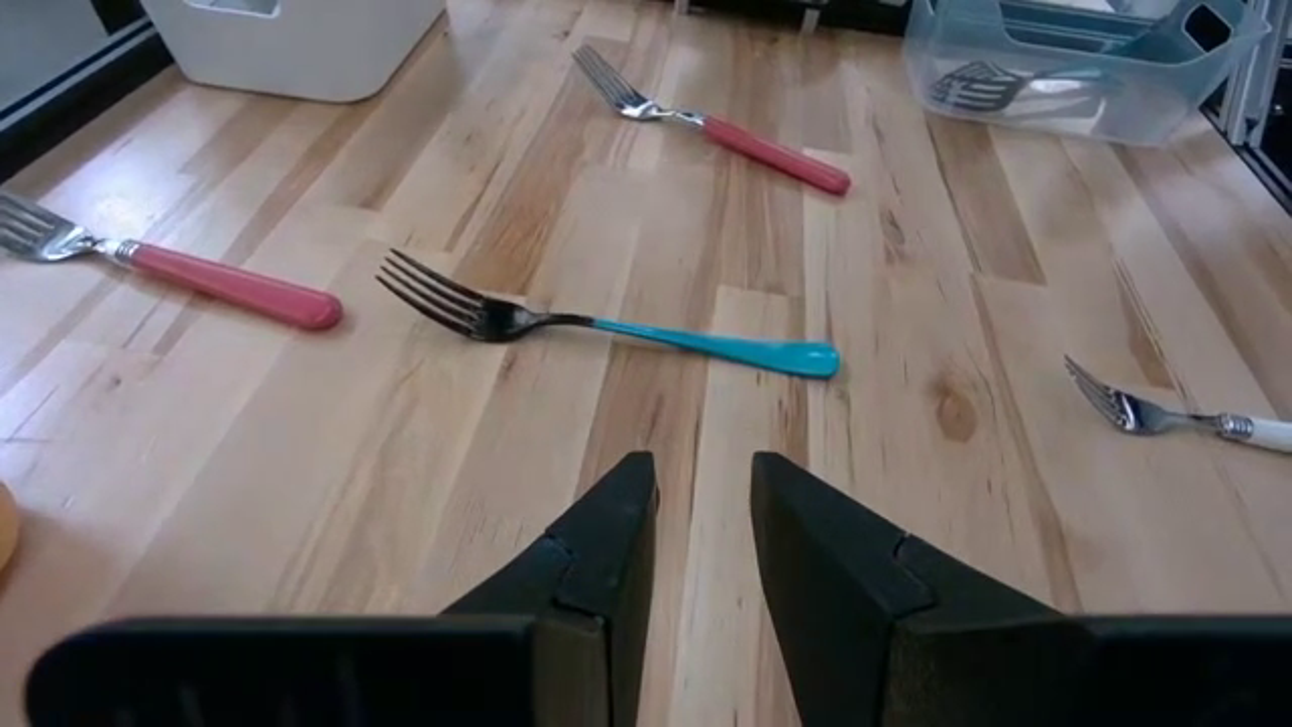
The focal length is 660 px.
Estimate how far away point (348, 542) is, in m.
0.220
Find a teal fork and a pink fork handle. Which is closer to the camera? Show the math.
Teal fork: at (473, 314), depth ≈ 28.7 cm
Pink fork handle: at (788, 160), depth ≈ 38.7 cm
Comparison: 28.7 < 38.7
Answer: teal fork
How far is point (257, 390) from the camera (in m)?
0.256
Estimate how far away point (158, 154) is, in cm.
35.1
